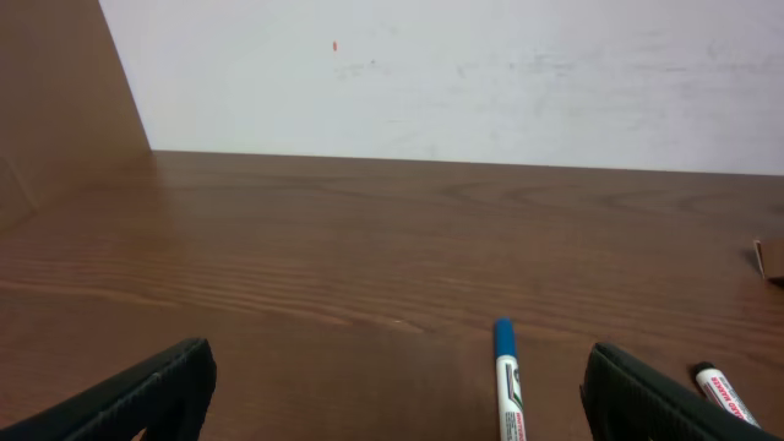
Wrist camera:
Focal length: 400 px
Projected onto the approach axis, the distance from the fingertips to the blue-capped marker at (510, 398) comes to 4.1 in.
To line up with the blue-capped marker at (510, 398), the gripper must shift right.
